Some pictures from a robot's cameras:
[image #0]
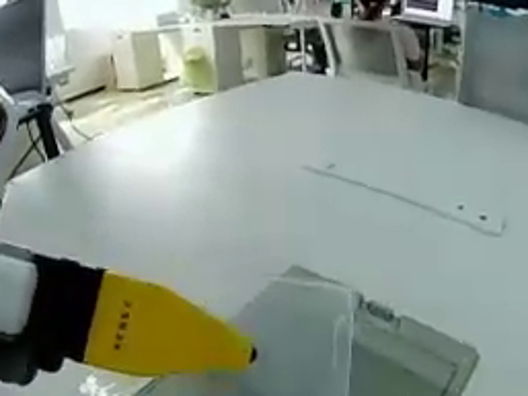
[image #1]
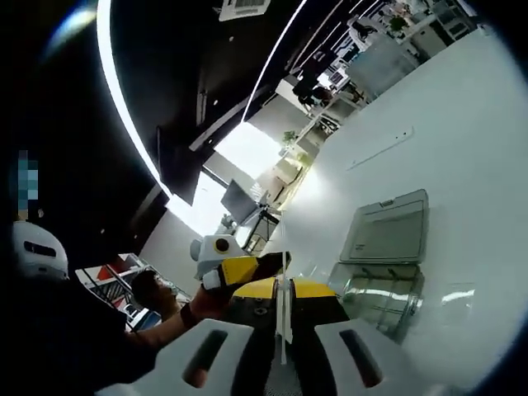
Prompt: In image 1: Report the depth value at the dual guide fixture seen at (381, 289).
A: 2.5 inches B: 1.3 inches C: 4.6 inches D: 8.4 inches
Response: D

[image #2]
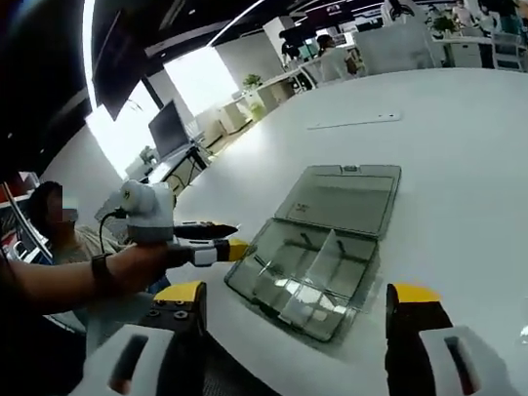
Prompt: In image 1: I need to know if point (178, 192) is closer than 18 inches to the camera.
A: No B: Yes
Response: A

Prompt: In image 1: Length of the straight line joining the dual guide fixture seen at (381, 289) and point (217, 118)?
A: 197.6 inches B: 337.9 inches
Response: A

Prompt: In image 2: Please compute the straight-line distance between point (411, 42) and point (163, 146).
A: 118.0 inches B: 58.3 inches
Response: B

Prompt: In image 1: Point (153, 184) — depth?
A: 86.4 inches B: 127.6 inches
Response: B

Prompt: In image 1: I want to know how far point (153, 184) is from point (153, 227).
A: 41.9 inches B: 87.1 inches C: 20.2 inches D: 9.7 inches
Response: A

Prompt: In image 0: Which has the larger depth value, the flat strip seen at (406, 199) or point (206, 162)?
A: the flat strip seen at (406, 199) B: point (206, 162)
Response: B

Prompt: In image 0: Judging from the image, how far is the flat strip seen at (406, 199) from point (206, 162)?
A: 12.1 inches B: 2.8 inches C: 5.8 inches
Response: A

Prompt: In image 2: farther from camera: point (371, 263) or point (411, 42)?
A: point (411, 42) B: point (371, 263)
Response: A

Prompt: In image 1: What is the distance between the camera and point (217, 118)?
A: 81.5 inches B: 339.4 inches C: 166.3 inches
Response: C

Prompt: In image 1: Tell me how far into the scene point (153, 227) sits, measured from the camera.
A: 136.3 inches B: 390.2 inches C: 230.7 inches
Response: A

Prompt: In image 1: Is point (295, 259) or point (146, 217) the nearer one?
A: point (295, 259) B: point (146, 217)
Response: A

